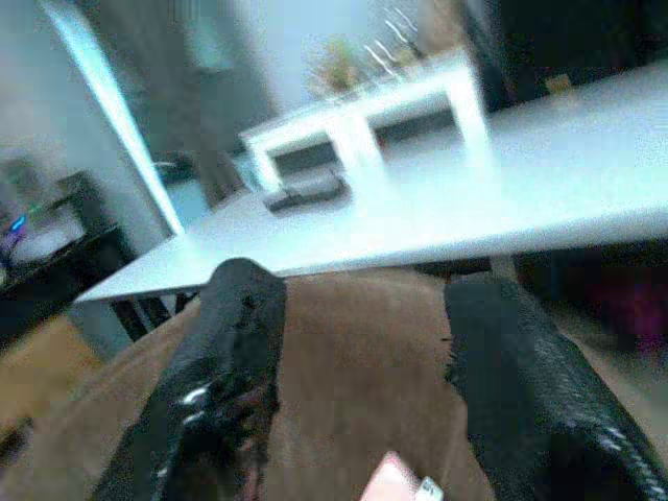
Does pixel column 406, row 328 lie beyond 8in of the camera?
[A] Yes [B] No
[A]
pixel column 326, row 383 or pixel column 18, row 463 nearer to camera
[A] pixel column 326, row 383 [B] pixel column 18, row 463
[A]
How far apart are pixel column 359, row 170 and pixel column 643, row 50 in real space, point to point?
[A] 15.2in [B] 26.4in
[B]
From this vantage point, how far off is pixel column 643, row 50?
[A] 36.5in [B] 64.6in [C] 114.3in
[A]
